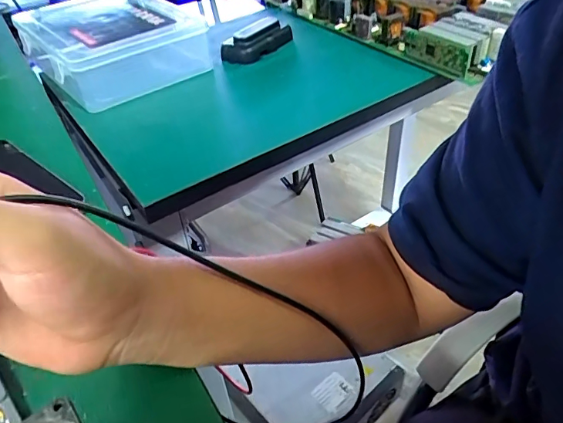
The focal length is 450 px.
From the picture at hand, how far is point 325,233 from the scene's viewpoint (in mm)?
1138

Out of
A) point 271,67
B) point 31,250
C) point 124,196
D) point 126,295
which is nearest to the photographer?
point 31,250

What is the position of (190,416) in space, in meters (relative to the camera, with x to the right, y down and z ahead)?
(-0.045, 0.102, 0.225)

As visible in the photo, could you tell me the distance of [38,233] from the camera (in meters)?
0.162

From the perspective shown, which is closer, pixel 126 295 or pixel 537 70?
pixel 126 295

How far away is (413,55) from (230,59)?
8.93 inches

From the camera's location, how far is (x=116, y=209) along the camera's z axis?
474 mm

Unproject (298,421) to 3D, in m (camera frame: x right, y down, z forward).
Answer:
(0.026, 0.332, 0.714)

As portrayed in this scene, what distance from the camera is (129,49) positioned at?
495mm

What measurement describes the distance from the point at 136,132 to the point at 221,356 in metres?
0.328

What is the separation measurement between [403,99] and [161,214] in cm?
29.2

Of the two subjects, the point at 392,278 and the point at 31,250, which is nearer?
the point at 31,250

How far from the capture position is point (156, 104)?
1.739ft

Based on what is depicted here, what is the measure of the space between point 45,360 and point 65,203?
0.073 m

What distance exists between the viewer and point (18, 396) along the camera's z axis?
0.785 ft

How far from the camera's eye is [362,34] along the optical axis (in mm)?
593

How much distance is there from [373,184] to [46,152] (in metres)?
1.298

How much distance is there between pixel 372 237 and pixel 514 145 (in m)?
0.145

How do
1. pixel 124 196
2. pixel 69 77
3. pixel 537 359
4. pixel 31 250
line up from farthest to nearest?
pixel 69 77 > pixel 124 196 > pixel 537 359 > pixel 31 250

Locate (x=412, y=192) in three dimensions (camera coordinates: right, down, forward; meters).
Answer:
(0.094, -0.014, 0.324)

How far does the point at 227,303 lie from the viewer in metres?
0.234

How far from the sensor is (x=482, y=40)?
49.7cm

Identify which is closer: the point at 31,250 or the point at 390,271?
the point at 31,250
